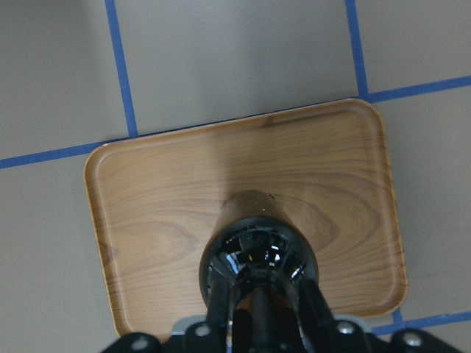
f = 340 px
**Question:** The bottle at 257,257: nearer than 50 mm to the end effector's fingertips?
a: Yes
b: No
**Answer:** a

